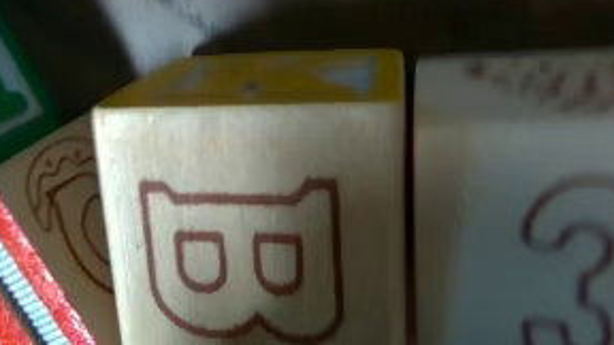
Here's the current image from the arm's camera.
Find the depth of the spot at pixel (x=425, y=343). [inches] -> 2.7 inches
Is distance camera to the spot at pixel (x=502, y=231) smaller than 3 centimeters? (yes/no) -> no
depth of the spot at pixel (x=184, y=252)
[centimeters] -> 6.8 centimeters
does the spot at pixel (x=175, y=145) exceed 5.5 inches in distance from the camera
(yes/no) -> no
